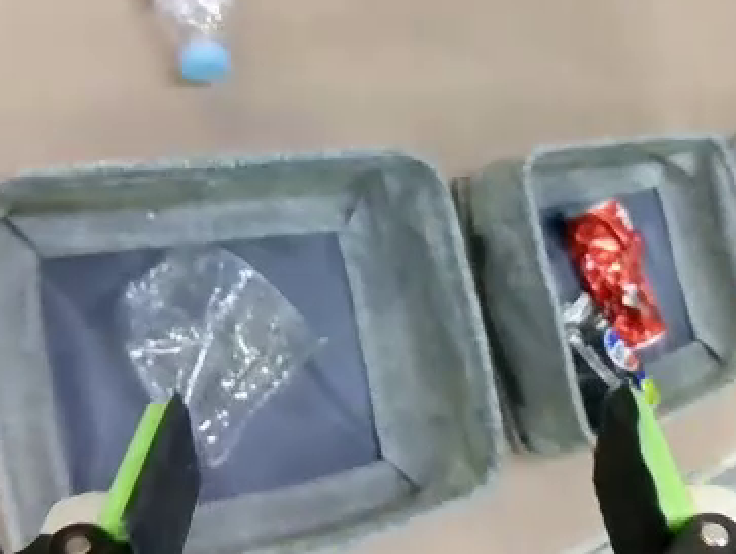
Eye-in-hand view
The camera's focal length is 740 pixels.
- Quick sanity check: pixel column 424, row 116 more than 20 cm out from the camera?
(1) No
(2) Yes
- (2) Yes
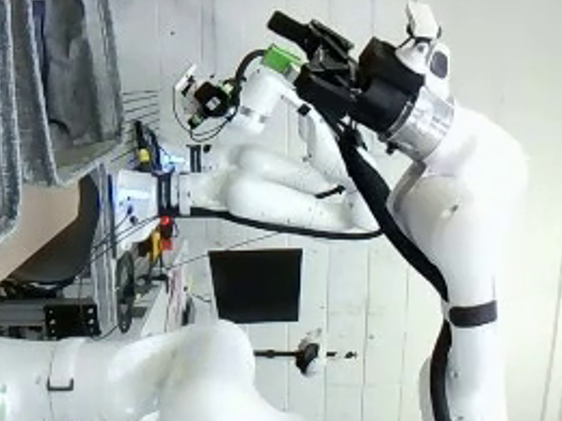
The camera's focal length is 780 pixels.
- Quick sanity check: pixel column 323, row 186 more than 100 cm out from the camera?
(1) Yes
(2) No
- (1) Yes
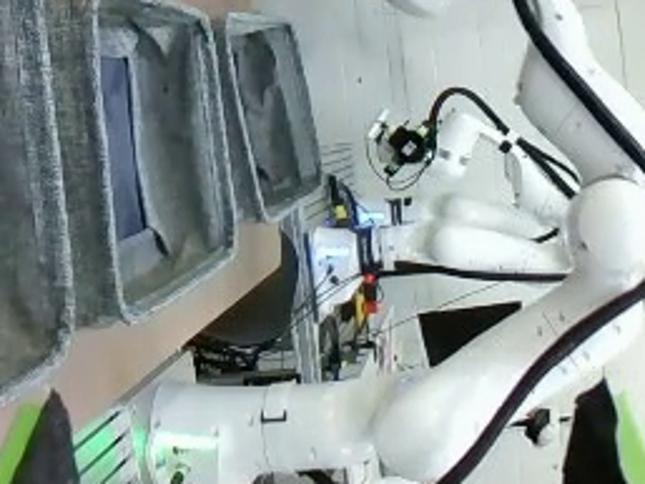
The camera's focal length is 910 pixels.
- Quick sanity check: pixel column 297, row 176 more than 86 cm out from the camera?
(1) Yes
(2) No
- (1) Yes
